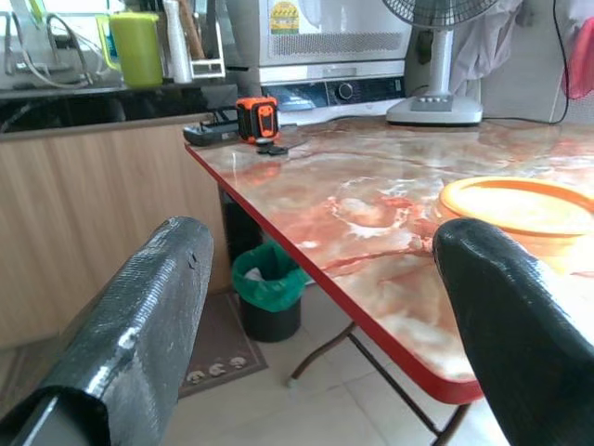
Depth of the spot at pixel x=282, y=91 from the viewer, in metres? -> 1.141 m
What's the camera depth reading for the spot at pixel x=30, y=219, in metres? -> 1.039 m
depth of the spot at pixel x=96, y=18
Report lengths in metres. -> 1.124 m
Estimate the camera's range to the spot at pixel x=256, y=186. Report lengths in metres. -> 0.503 m
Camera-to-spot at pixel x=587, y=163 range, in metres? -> 0.537 m
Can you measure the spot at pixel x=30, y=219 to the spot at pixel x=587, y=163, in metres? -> 1.277 m
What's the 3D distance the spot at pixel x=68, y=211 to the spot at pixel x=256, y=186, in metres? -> 0.828 m
